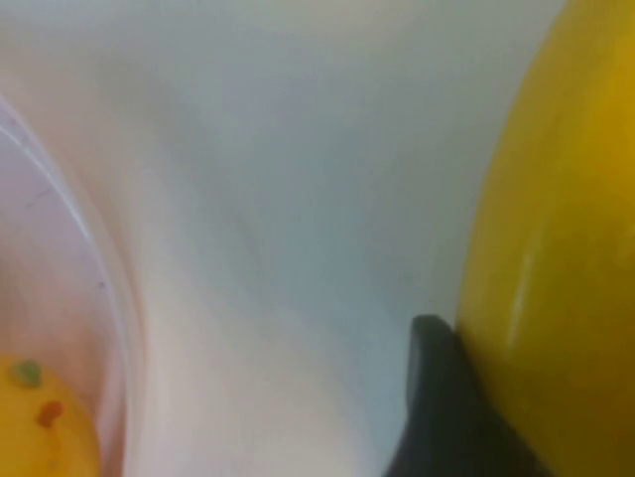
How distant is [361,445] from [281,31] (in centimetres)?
10.6

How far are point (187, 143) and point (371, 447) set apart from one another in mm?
92

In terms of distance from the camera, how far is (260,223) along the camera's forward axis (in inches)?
6.15

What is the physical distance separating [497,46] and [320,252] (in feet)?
0.21

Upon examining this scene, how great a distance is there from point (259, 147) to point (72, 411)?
0.08 metres

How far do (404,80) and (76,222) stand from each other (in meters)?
0.10

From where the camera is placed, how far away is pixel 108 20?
0.538 ft

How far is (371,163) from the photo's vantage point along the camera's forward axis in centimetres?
14.8

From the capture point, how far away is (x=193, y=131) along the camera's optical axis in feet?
0.52

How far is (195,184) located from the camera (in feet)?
0.53

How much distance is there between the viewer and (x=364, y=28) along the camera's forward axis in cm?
14.6

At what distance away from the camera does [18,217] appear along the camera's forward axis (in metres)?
0.17

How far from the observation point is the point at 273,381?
15.8 centimetres

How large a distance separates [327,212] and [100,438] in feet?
0.29

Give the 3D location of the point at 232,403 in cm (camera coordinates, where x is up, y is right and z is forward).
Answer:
(-4.1, -2.2, 16.2)

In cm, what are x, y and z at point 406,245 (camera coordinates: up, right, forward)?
(0.1, 2.2, 14.6)

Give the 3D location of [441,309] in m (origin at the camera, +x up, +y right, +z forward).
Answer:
(-0.014, 0.030, 0.145)

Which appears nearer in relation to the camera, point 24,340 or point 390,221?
point 390,221

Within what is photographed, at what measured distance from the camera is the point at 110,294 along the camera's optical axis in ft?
0.54
